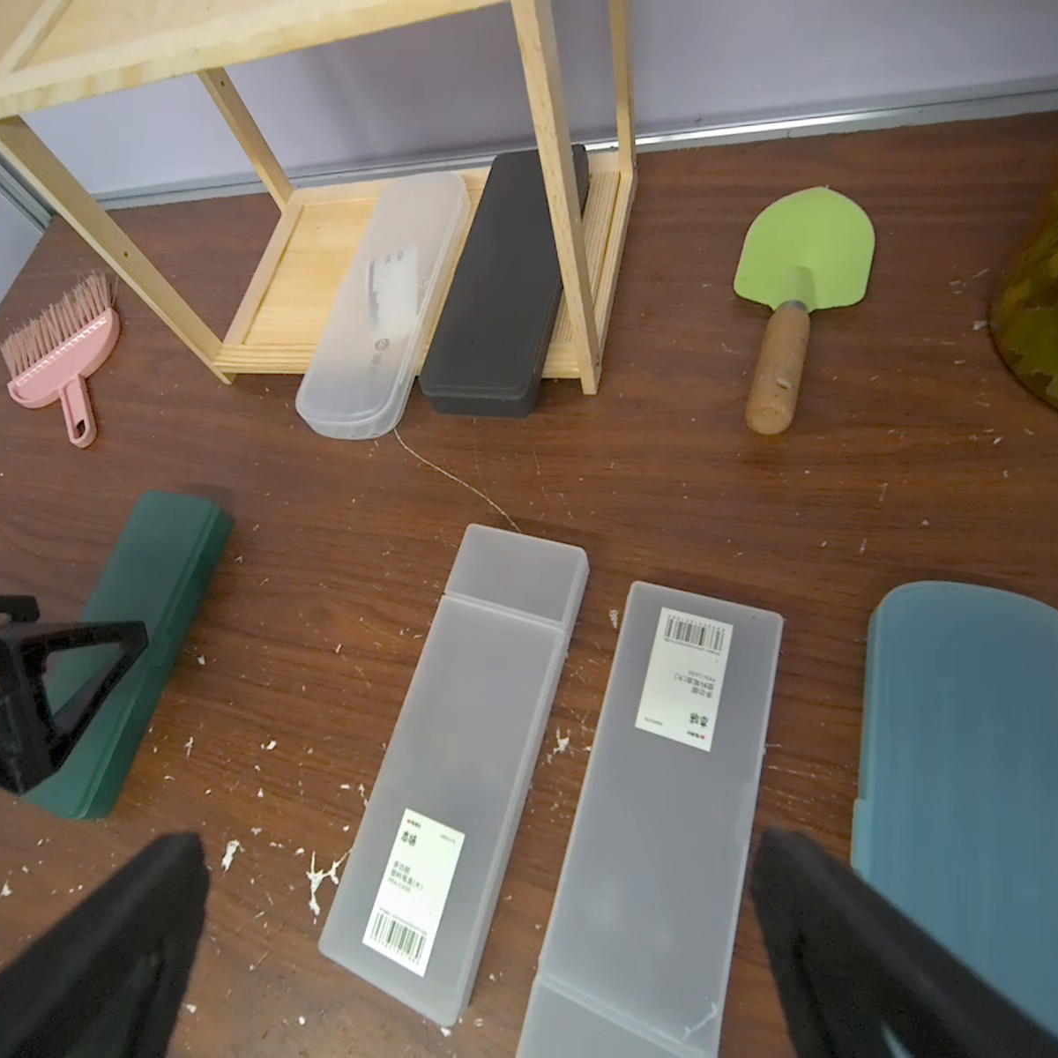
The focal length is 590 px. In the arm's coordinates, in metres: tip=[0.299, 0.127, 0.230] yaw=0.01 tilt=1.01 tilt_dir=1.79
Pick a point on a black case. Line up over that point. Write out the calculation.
Black case: pixel (485, 361)
Going straight down, the gripper lands at: (595, 885)
Offset right in the image ≈ -0.036 m
Offset up in the image ≈ 0.263 m
Image right, in the arm's axes = (cos(yaw), sin(yaw)) = (cos(0.01), sin(0.01)) = (1.000, 0.010)
Image up, in the arm's axes = (-sin(yaw), cos(yaw)) = (-0.010, 1.000)
Move = offset right × image right + offset up × image up = -0.036 × (1.000, 0.010) + 0.263 × (-0.010, 1.000) = (-0.039, 0.263) m
New position = tip + move = (0.299, 0.127) + (-0.039, 0.263) = (0.260, 0.390) m
Distance to move = √((-0.039)² + 0.263²) = 0.266 m
Already lined up (within 0.02 m)? 0.266 ≥ 0.02, so no
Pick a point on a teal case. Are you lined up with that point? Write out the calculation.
Teal case: pixel (161, 563)
Going straight down, the gripper lands at: (595, 885)
Offset right in the image ≈ -0.278 m
Offset up in the image ≈ 0.179 m
Image right, in the arm's axes = (cos(yaw), sin(yaw)) = (cos(0.01), sin(0.01)) = (1.000, 0.010)
Image up, in the arm's axes = (-sin(yaw), cos(yaw)) = (-0.010, 1.000)
Move = offset right × image right + offset up × image up = -0.278 × (1.000, 0.010) + 0.179 × (-0.010, 1.000) = (-0.280, 0.176) m
New position = tip + move = (0.299, 0.127) + (-0.280, 0.176) = (0.019, 0.303) m
Distance to move = √((-0.280)² + 0.176²) = 0.331 m
Lined up (within 0.02 m)? 0.331 ≥ 0.02, so no
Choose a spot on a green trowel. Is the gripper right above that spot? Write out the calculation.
Green trowel: pixel (808, 248)
Going straight down, the gripper lands at: (595, 885)
Offset right in the image ≈ 0.164 m
Offset up in the image ≈ 0.327 m
Image right, in the arm's axes = (cos(yaw), sin(yaw)) = (cos(0.01), sin(0.01)) = (1.000, 0.010)
Image up, in the arm's axes = (-sin(yaw), cos(yaw)) = (-0.010, 1.000)
Move = offset right × image right + offset up × image up = 0.164 × (1.000, 0.010) + 0.327 × (-0.010, 1.000) = (0.161, 0.329) m
New position = tip + move = (0.299, 0.127) + (0.161, 0.329) = (0.460, 0.456) m
Distance to move = √(0.161² + 0.329²) = 0.366 m
Lined up (within 0.02 m)? 0.366 ≥ 0.02, so no
